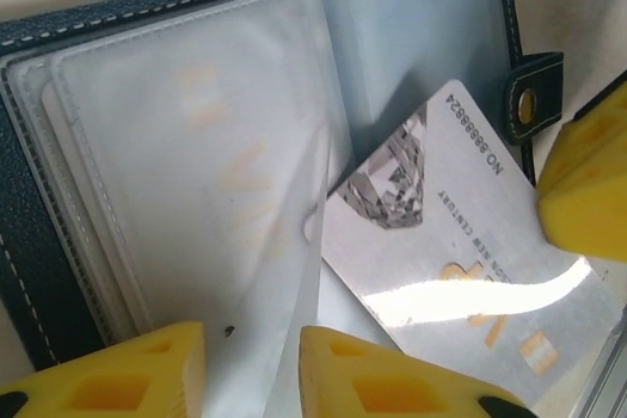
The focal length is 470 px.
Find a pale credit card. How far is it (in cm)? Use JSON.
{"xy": [432, 237], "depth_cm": 11.8}
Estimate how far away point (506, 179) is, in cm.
12.2
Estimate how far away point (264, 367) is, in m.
0.11
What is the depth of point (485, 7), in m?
0.14
